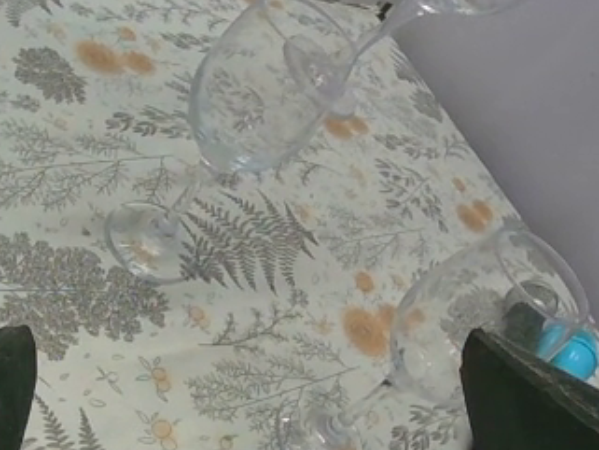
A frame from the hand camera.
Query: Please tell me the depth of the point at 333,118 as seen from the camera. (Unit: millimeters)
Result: Around 776 mm.
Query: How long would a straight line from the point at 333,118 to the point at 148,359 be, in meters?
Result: 0.405 m or so.
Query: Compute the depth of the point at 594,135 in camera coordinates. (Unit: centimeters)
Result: The depth is 88.1 cm.
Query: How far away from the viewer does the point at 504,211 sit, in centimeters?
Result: 87.3 cm or so.
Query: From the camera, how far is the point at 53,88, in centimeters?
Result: 55.3 cm or so.
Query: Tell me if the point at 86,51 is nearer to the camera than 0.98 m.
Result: yes
